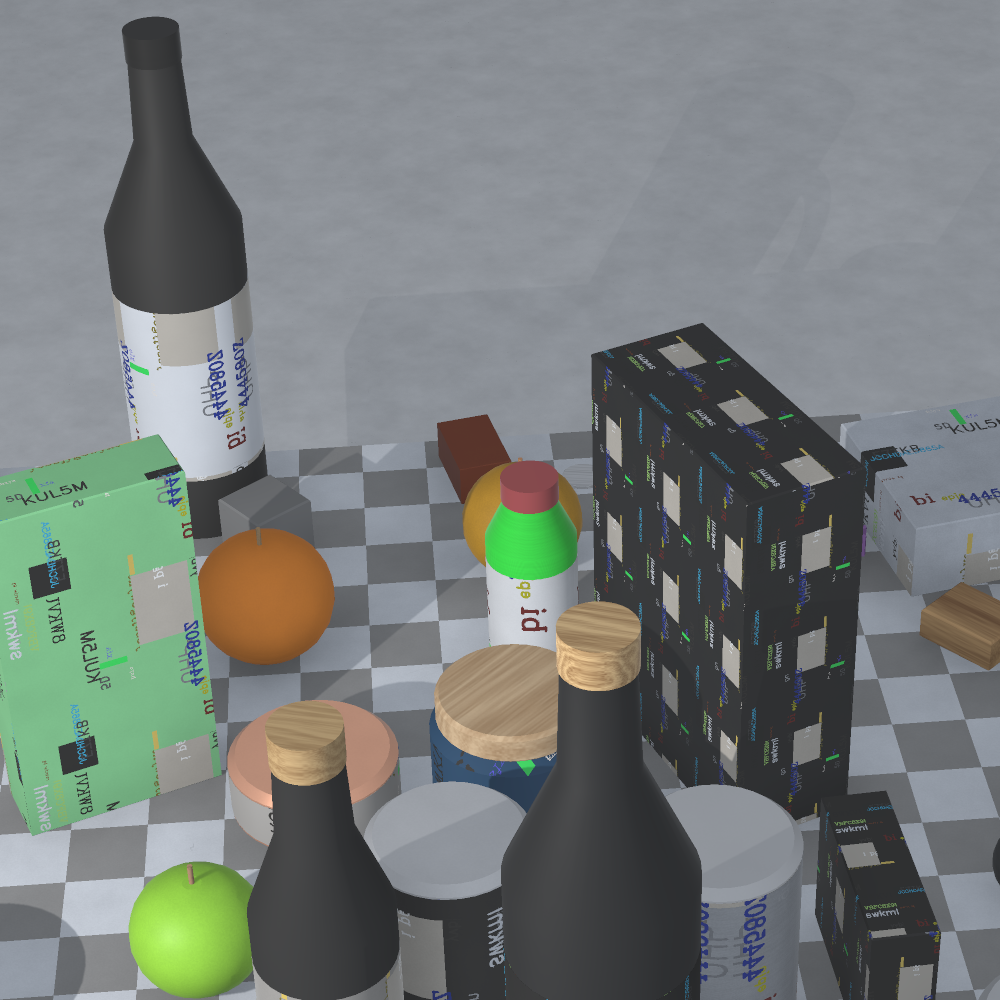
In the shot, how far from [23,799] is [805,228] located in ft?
6.976

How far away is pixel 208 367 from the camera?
1.417 meters

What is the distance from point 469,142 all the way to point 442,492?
2.013 metres

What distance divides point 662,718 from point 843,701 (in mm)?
104

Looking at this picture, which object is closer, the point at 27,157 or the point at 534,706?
the point at 534,706

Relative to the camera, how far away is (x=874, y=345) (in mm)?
2993

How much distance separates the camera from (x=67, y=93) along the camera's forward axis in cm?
363.4

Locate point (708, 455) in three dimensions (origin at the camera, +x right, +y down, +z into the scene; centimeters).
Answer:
(9.5, -2.0, 116.5)

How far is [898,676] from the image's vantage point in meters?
1.353

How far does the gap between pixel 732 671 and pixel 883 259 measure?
2.037 meters

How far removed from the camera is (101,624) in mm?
1221

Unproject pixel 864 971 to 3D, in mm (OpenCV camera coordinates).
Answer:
(158, 204, 1108)

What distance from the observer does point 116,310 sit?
1418mm

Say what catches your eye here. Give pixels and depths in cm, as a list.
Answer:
- coin (579, 476): 151.6 cm
- bottle (601, 842): 92.6 cm

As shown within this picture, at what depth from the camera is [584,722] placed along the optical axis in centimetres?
90.7

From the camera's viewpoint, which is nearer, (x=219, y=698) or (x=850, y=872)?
(x=850, y=872)

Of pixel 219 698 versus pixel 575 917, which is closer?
pixel 575 917

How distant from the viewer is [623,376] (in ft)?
4.015
